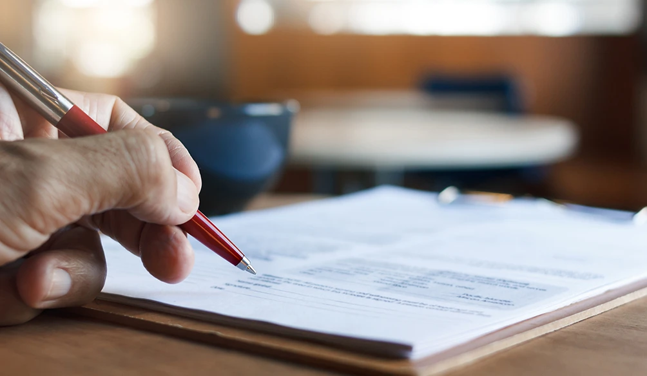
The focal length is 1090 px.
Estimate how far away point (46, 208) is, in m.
0.261
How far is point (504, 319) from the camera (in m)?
0.284
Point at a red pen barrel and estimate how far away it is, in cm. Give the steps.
Pixel: (191, 226)
Edges: (66, 113), (239, 261)
Size in pixels = √((239 - 66)² + (261 - 113)²) = 228 px
True size ≈ 6.3 cm
Depth = focal length × true size / size in pixels = 1090 × 6.3 / 228 = 30.1 cm
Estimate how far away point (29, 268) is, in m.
0.284
